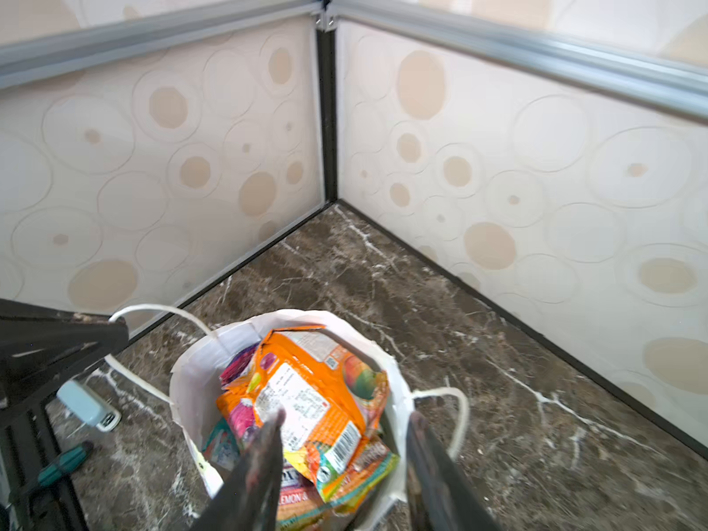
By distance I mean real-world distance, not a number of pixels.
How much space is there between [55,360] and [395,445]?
284mm

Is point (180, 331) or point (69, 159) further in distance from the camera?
point (180, 331)

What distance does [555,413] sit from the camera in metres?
0.519

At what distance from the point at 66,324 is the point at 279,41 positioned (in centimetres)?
55.6

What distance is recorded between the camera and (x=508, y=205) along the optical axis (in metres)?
0.541

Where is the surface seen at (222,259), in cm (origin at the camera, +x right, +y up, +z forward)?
(-31.8, 1.5, 70.5)

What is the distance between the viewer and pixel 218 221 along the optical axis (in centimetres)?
64.1

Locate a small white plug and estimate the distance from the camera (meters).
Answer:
[86,403], 0.452 meters

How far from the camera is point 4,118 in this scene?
1.103ft

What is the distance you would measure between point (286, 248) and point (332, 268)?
4.99 inches

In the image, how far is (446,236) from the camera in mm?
676

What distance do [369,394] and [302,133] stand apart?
1.915 feet

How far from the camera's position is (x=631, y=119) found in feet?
1.229

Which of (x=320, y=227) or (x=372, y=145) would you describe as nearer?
(x=372, y=145)

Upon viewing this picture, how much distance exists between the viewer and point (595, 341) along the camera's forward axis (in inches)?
22.22

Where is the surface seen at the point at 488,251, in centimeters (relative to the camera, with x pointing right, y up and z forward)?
(27.6, 2.7, 62.2)

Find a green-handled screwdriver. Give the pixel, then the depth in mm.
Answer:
[66, 461], 422 mm

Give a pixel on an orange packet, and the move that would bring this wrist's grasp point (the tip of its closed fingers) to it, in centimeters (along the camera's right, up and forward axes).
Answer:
(309, 390), offset (-3.7, -6.0, 18.3)

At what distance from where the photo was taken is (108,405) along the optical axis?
0.479 meters

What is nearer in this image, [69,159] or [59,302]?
[69,159]
